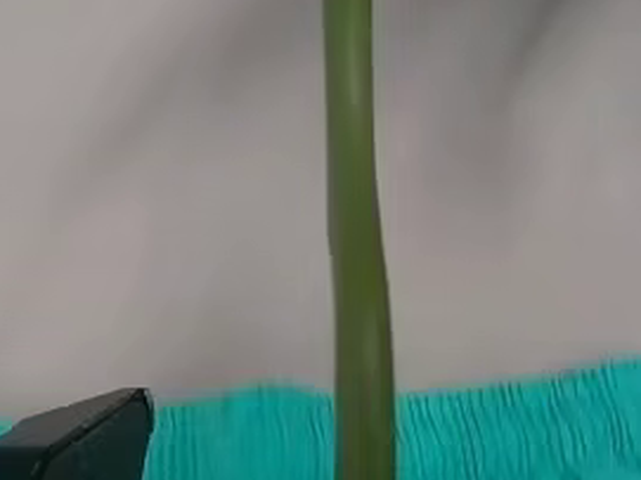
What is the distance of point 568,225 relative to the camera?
0.960 feet

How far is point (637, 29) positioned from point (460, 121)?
0.308 feet

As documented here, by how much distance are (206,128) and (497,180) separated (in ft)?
0.311

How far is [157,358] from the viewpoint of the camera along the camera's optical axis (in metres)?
0.252

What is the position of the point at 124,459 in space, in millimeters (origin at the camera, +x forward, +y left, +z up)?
(95, 20, -23)

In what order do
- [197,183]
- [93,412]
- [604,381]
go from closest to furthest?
[93,412], [604,381], [197,183]

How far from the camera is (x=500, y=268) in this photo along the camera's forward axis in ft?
0.918

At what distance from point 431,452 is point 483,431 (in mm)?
15

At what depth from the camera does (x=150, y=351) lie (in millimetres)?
253

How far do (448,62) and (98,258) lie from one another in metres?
0.144

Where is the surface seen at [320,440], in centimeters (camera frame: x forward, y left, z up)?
(21.0, 0.0, -4.6)

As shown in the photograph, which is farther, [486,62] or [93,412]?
[486,62]

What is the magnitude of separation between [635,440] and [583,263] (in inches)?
2.79

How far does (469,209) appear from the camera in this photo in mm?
294

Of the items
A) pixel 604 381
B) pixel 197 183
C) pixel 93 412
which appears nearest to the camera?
pixel 93 412

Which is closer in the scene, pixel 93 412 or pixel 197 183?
pixel 93 412

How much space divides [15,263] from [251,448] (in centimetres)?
10.2

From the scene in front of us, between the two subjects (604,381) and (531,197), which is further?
(531,197)

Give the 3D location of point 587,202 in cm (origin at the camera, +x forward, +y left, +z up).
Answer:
(30.0, -8.6, 1.2)

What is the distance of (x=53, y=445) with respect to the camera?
79 millimetres

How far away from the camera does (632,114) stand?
0.330 metres

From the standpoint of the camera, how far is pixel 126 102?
313mm

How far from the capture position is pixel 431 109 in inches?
12.66
